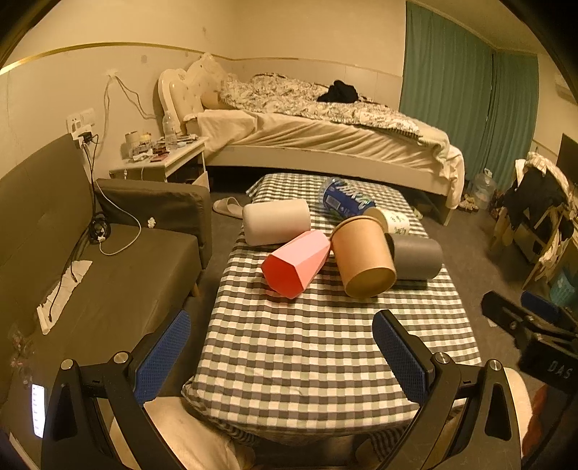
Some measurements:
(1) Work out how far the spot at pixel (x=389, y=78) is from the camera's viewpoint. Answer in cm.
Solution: 186.4
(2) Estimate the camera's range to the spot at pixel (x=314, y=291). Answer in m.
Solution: 0.307
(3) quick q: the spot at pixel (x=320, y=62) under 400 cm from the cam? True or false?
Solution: true
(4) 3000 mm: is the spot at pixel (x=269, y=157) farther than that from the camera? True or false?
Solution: false
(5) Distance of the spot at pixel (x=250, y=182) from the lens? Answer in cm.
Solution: 161.4
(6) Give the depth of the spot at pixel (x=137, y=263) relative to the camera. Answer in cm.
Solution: 59.7
